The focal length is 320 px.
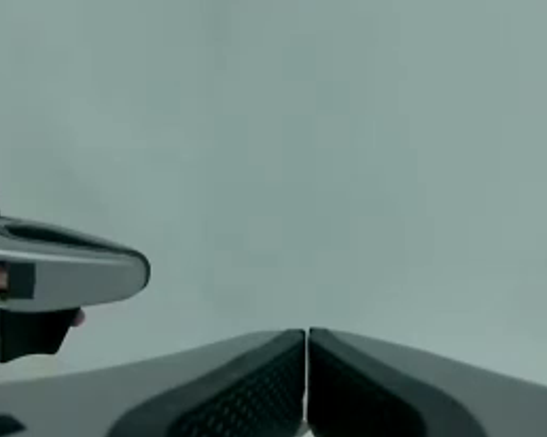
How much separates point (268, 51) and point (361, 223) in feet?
1.67

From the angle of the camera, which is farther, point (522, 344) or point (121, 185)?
point (121, 185)

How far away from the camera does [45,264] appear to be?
13.7 centimetres

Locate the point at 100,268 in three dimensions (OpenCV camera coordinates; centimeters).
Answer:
(-8.6, 2.6, 15.4)

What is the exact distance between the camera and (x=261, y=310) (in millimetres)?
887

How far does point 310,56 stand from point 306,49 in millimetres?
22

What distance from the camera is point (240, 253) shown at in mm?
910

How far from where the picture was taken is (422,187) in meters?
0.59

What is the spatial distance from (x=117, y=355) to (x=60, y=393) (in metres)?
0.89

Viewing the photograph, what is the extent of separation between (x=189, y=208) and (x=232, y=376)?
2.946ft

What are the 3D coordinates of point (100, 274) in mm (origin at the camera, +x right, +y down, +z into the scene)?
(-86, 29, 154)

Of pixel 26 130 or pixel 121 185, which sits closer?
pixel 26 130

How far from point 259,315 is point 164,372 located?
84.5 centimetres

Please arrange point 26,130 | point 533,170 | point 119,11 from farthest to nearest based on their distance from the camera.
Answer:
point 119,11 → point 26,130 → point 533,170

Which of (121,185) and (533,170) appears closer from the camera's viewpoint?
(533,170)

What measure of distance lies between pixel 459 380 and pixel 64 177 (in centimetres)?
78.4

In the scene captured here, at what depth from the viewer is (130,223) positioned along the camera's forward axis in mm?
802

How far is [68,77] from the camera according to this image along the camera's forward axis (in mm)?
617

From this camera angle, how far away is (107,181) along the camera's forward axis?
73.8cm

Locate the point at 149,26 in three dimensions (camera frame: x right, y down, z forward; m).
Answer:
(-0.342, -0.496, 0.742)

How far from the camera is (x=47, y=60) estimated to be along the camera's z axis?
0.57 m

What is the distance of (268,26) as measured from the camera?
77.0 centimetres

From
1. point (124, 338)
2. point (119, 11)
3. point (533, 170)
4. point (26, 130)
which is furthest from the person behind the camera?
point (124, 338)
